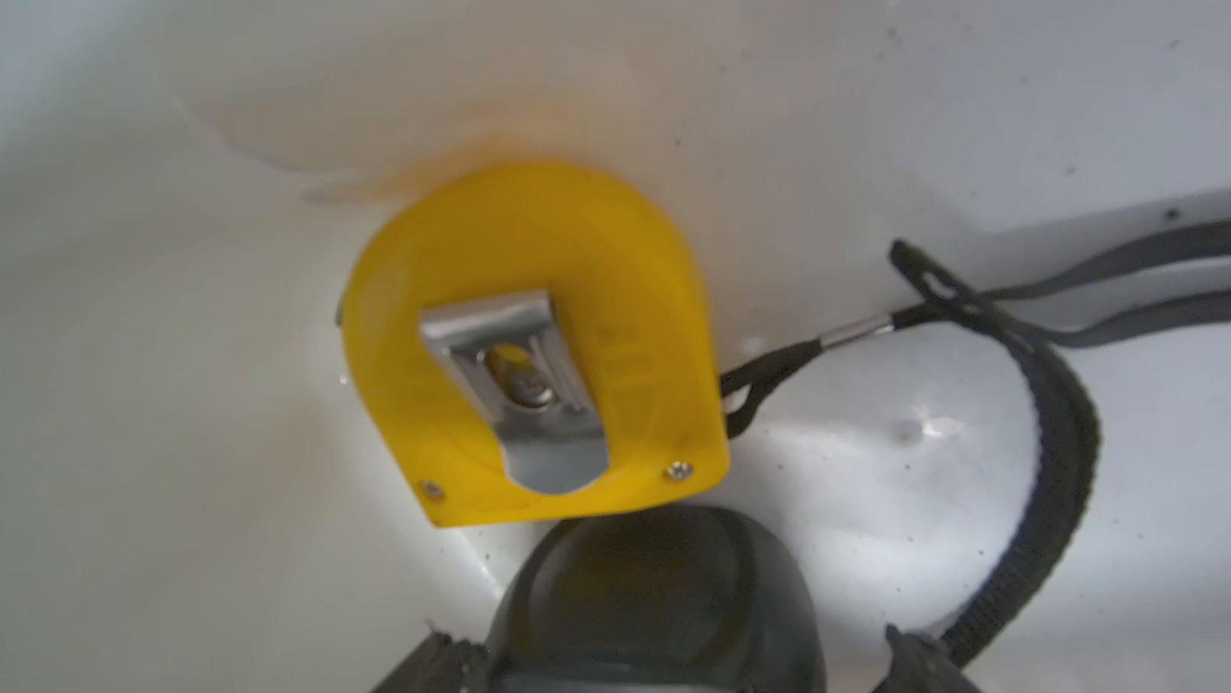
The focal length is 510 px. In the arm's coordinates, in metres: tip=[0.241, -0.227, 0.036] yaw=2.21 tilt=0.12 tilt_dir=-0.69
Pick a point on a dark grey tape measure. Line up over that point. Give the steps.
Dark grey tape measure: at (653, 611)
Going straight down, the gripper lands at: (659, 649)
Error right in the image: about -0.001 m
Error up in the image: about 0.012 m
Image right, in the arm's axes = (cos(yaw), sin(yaw)) = (cos(2.21), sin(2.21)) = (-0.597, 0.803)
Image up, in the arm's axes = (-sin(yaw), cos(yaw)) = (-0.803, -0.597)
Move = error right * image right + error up * image up = -0.001 * (-0.597, 0.803) + 0.012 * (-0.803, -0.597) = (-0.009, -0.008) m
New position = tip + move = (0.241, -0.227) + (-0.009, -0.008) = (0.232, -0.235) m
Length of the move = sqrt((-0.009)^2 + (-0.008)^2) = 0.012 m
Already lined up (within 0.02 m)? 0.012 < 0.02, so yes
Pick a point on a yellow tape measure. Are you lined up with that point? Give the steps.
Yellow tape measure: at (535, 341)
Going straight down, the gripper lands at: (659, 649)
Error right in the image: about -0.016 m
Error up in the image: about 0.061 m
Image right, in the arm's axes = (cos(yaw), sin(yaw)) = (cos(2.21), sin(2.21)) = (-0.597, 0.803)
Image up, in the arm's axes = (-sin(yaw), cos(yaw)) = (-0.803, -0.597)
Move = error right * image right + error up * image up = -0.016 * (-0.597, 0.803) + 0.061 * (-0.803, -0.597) = (-0.039, -0.049) m
New position = tip + move = (0.241, -0.227) + (-0.039, -0.049) = (0.202, -0.276) m
Length of the move = sqrt((-0.039)^2 + (-0.049)^2) = 0.063 m
Lined up (within 0.02 m)? 0.063 >= 0.02, so no
